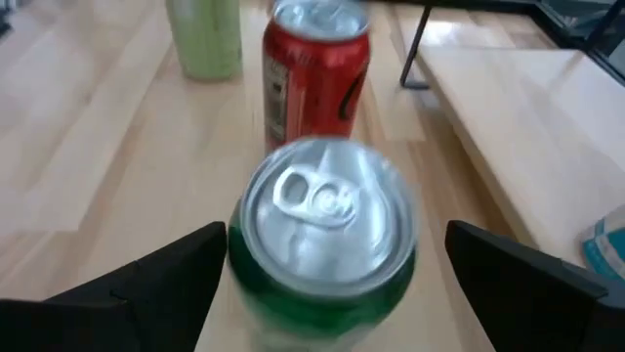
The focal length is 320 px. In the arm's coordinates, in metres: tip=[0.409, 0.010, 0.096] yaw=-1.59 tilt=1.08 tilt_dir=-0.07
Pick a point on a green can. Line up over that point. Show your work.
Green can: pixel (322, 240)
Where the gripper would land: (341, 232)
Error right in the image: about -0.008 m
Error up in the image: about -0.011 m
Image right, in the arm's axes = (cos(yaw), sin(yaw)) = (cos(-1.59), sin(-1.59)) = (-0.019, -1.000)
Image up, in the arm's axes = (-sin(yaw), cos(yaw)) = (1.000, -0.019)
Move = error right * image right + error up * image up = -0.008 * (-0.019, -1.000) + (-0.011) * (1.000, -0.019) = (-0.011, 0.008) m
Goal = tip + move = (0.409, 0.010) + (-0.011, 0.008) = (0.398, 0.018) m
Distance to move = sqrt((-0.011)^2 + 0.008^2) = 0.014 m
Lined up before moving (within 0.02 m)? 0.014 < 0.02, so yes
